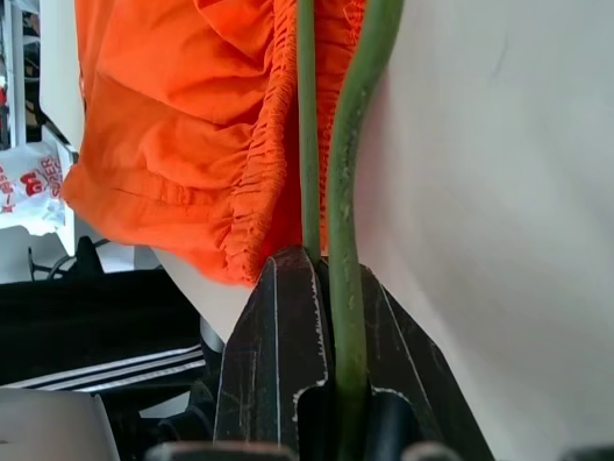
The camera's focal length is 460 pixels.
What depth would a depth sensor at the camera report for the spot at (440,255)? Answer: Measured from the camera, the spot at (440,255) is 11 centimetres away.
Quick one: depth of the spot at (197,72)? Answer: The z-distance from the camera to the spot at (197,72) is 16 centimetres.
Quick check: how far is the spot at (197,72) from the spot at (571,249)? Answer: Measured point to point, the spot at (197,72) and the spot at (571,249) are 12 centimetres apart.
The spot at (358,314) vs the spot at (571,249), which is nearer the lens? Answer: Between the spot at (571,249) and the spot at (358,314), the nearer to the camera turns out to be the spot at (358,314).
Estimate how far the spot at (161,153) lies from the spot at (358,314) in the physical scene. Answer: The real-world distance between the spot at (358,314) and the spot at (161,153) is approximately 16 centimetres.
